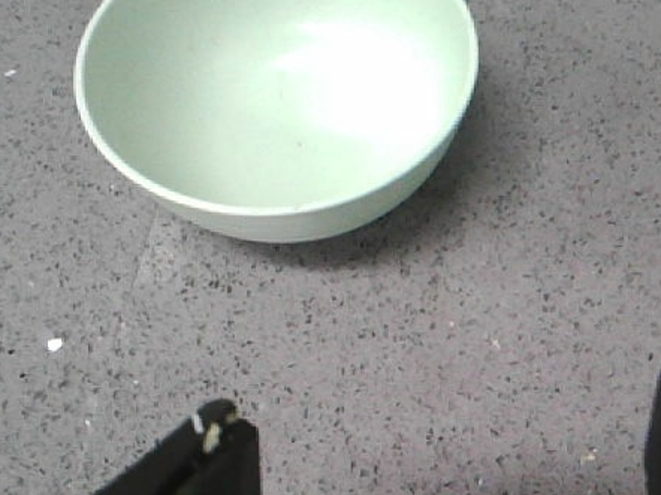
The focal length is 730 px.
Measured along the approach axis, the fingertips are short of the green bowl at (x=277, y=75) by 0.219 m.
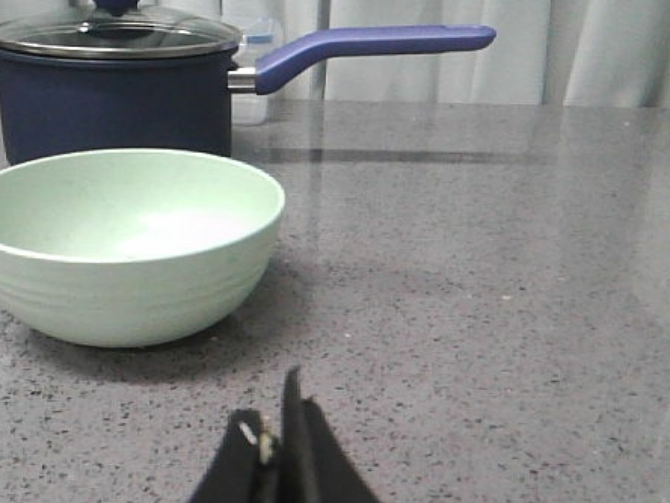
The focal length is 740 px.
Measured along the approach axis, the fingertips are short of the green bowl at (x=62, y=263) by 0.139 m.
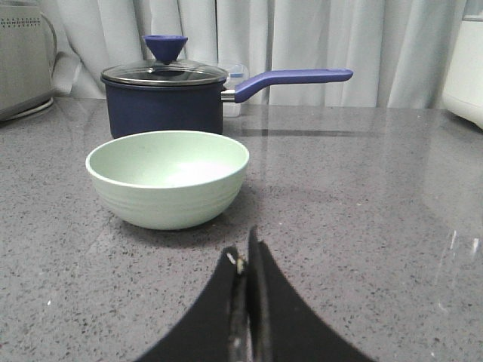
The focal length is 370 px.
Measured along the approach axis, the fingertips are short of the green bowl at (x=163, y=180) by 0.249 m.
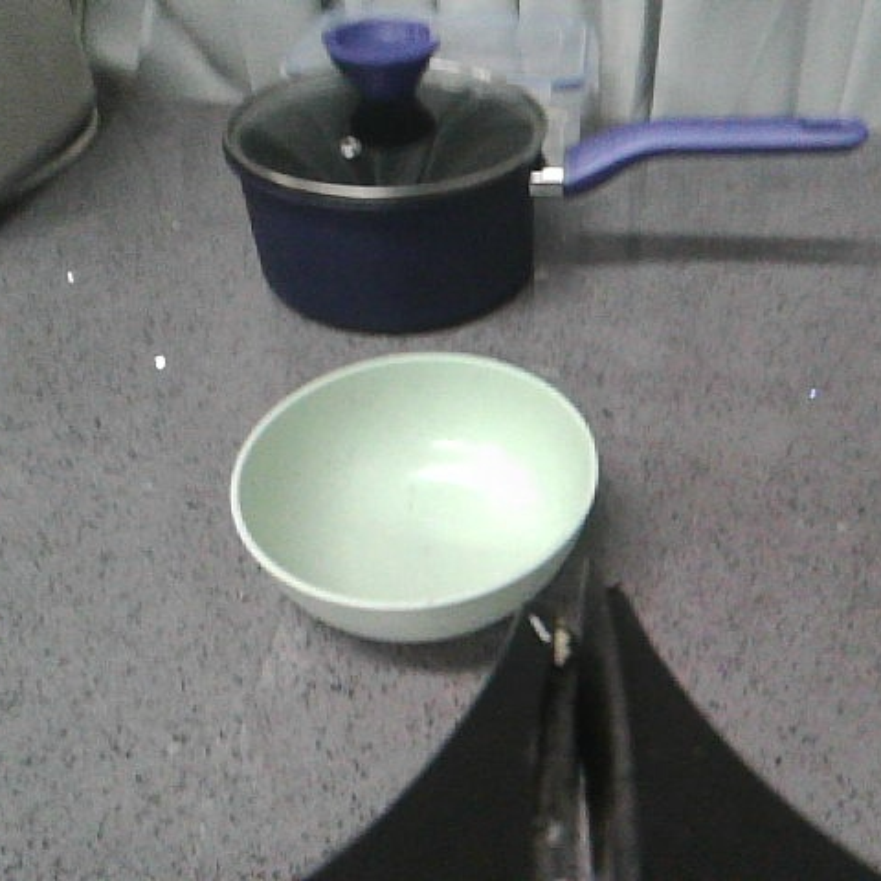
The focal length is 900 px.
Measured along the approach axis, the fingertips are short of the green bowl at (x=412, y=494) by 0.262 m.
